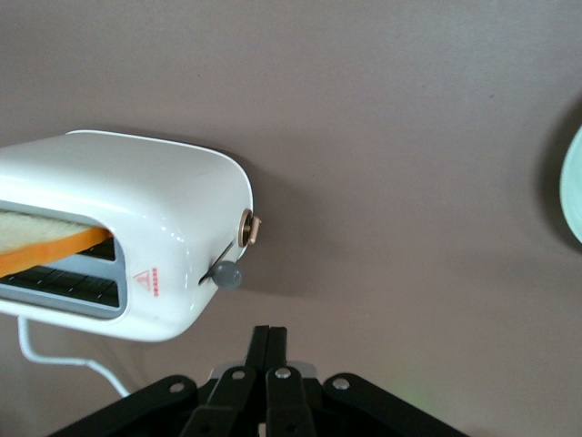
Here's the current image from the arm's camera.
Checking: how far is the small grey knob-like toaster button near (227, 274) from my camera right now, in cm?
26.2 cm
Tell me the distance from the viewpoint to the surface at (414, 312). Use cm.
40.4 cm
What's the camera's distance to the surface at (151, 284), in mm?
245 mm
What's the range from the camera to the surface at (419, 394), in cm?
44.5 cm
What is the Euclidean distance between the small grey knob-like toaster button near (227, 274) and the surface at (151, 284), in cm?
5.4 cm
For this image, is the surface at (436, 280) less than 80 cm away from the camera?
Yes
